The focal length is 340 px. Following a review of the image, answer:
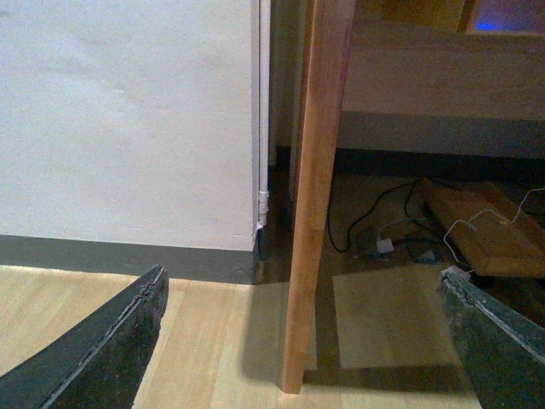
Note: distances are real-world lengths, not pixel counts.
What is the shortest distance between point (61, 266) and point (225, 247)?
0.458 meters

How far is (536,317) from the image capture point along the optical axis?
89.4 cm

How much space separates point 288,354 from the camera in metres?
0.583

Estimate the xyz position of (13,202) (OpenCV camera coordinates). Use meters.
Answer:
(-0.618, -0.017, 0.803)

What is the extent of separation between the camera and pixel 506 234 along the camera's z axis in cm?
95.9

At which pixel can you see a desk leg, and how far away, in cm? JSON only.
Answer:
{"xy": [314, 195], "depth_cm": 42.7}

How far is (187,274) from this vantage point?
0.903m

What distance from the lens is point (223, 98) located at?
66.9 centimetres

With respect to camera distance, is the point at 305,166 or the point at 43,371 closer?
the point at 43,371

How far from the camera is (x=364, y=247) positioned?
1108mm

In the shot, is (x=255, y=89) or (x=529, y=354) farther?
(x=255, y=89)

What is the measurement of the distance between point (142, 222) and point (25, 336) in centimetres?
37.6

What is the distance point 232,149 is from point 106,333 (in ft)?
2.212

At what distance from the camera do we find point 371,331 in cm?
82.3

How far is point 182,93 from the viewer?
663 millimetres

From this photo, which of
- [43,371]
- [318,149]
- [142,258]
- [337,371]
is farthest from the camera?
[142,258]

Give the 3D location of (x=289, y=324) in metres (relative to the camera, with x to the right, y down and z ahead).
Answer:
(0.028, 0.192, 0.566)

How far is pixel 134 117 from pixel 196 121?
12.5 centimetres
